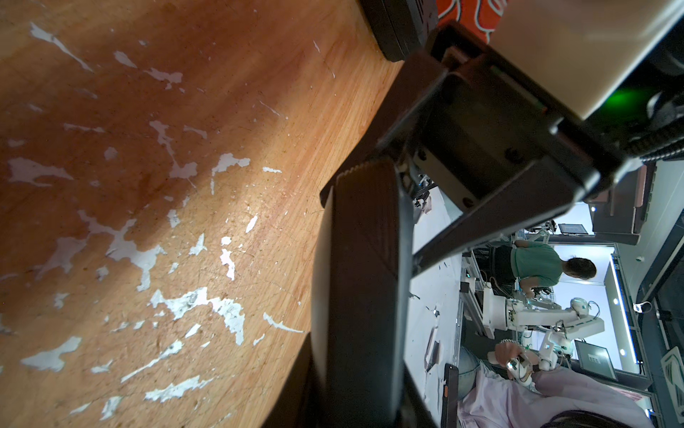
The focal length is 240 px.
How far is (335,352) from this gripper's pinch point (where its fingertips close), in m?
0.048

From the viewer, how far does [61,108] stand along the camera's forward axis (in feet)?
0.380

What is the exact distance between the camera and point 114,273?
0.418 feet

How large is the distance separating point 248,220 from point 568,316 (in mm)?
1052

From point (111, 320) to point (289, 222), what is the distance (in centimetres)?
12.7

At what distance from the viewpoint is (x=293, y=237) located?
22.4 cm

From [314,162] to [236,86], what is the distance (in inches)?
3.71

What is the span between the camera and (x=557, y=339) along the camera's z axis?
79.5cm

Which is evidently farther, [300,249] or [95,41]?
[300,249]

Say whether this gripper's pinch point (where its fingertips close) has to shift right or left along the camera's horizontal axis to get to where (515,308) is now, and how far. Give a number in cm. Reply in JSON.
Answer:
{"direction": "right", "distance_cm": 62.2}

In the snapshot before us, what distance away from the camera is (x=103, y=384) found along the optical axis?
12.2cm

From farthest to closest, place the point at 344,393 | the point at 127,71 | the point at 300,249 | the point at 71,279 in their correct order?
the point at 300,249, the point at 127,71, the point at 71,279, the point at 344,393

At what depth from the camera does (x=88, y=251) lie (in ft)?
0.396

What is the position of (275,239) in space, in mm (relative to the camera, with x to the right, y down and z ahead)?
(-61, 26, 208)

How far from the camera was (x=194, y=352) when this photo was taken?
0.155 metres

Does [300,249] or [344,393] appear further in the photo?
[300,249]

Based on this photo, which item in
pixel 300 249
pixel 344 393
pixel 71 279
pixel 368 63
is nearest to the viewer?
pixel 344 393

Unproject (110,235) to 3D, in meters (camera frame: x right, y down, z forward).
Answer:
(-0.125, 0.014, 0.127)

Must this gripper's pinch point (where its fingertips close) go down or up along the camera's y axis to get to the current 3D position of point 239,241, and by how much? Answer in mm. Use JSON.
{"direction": "up", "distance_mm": 26}

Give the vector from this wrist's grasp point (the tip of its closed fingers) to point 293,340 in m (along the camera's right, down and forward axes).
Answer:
(-0.048, 0.063, 0.123)

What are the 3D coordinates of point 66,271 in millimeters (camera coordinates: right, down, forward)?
(-134, 29, 115)

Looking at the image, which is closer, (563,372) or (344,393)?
(344,393)

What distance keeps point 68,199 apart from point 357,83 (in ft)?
0.980

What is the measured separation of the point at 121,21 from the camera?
13.5 centimetres

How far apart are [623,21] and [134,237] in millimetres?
227

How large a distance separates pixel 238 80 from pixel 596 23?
204mm

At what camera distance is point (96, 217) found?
12.3 centimetres
